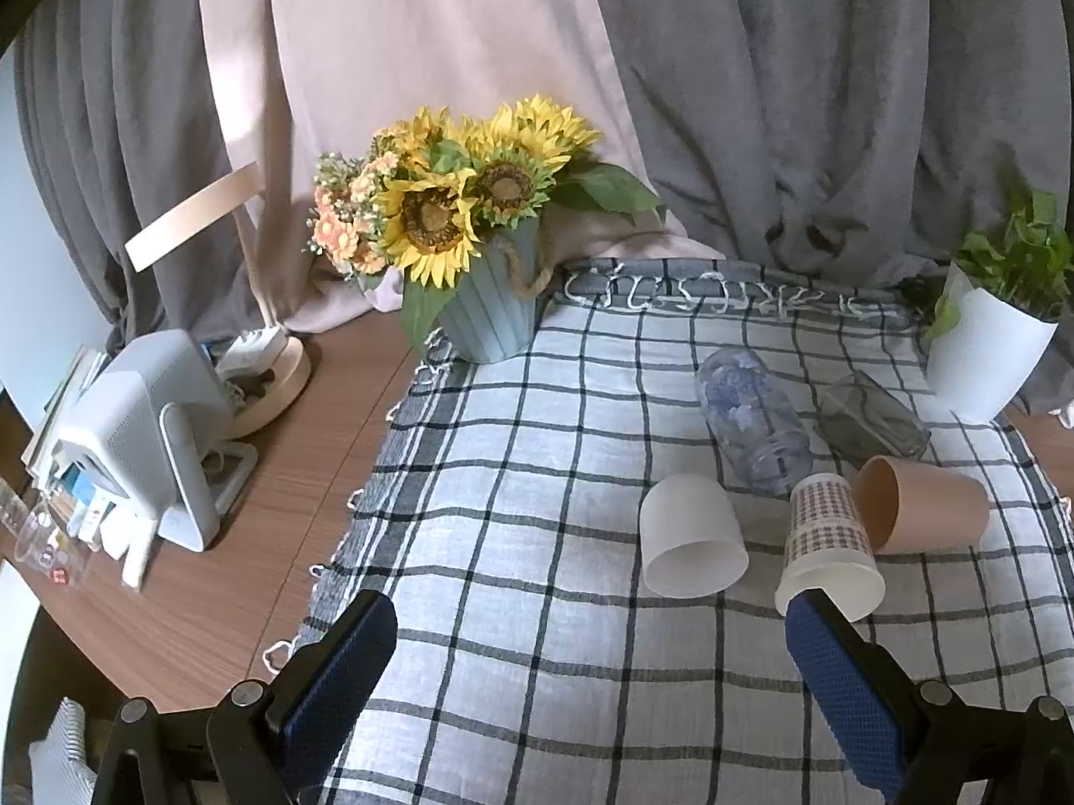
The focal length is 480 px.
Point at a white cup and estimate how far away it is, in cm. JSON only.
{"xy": [688, 525], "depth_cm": 28.3}
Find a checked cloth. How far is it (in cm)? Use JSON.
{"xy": [572, 734], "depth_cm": 25.9}
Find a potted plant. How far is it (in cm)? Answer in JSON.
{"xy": [443, 200], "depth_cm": 30.5}
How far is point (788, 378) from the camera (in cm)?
46.2
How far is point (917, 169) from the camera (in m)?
0.402
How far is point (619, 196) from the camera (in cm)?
43.0
